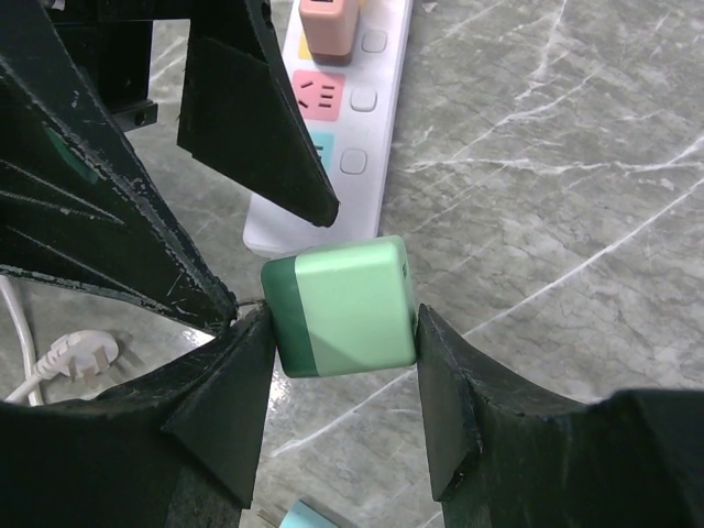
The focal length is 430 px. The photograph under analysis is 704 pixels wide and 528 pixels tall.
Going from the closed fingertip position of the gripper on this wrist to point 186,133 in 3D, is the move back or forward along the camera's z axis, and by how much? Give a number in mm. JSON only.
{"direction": "forward", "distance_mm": 33}

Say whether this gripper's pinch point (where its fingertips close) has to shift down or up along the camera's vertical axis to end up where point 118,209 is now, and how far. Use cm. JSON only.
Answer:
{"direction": "up", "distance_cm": 3.1}

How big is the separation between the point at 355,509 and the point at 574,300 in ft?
0.596

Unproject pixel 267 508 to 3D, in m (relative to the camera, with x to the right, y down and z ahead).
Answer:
(-0.056, 0.149, 0.258)

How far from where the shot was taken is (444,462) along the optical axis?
0.272 feet

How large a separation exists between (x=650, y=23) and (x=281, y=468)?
0.381m

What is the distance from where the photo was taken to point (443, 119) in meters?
0.294

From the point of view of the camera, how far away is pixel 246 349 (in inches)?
4.18

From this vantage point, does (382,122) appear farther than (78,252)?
Yes

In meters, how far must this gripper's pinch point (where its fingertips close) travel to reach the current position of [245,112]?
0.086

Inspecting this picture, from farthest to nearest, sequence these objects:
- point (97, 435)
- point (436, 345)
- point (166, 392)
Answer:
point (436, 345) → point (166, 392) → point (97, 435)

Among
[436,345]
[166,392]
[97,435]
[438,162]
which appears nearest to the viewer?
[97,435]

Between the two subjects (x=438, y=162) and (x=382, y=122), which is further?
(x=438, y=162)

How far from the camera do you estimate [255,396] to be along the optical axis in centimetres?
11.3

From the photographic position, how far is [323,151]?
26.5cm

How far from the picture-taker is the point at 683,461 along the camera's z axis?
0.101ft

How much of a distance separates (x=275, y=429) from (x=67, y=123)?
22.2cm

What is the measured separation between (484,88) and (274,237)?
0.577ft

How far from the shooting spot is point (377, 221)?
262mm

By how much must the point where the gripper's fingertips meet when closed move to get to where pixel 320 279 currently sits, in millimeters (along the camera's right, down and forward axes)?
(-7, -13, -18)

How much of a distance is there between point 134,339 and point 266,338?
7.96 inches

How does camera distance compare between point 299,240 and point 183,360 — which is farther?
point 299,240

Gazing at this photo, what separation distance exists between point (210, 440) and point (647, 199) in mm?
292

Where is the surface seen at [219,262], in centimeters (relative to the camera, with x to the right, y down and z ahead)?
(-9.5, 0.1, 29.1)

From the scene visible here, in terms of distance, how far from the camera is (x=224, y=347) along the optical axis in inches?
4.06

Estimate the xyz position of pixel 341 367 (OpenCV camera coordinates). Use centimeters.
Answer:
(-0.6, 3.3, 13.6)

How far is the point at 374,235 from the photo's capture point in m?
0.255
